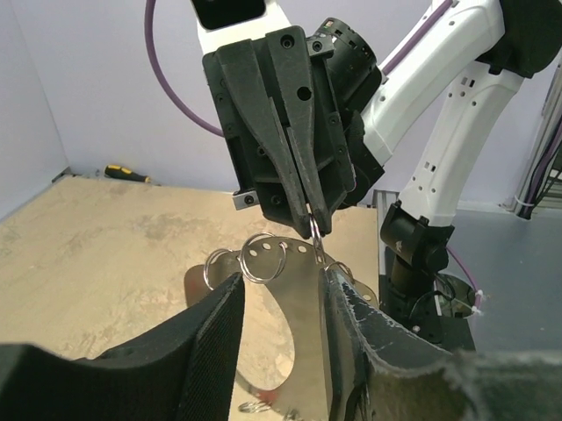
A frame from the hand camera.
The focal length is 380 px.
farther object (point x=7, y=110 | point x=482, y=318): point x=7, y=110
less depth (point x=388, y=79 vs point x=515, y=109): point x=388, y=79
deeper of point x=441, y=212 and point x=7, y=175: point x=7, y=175
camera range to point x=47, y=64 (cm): 81.8
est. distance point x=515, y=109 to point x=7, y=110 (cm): 97.3
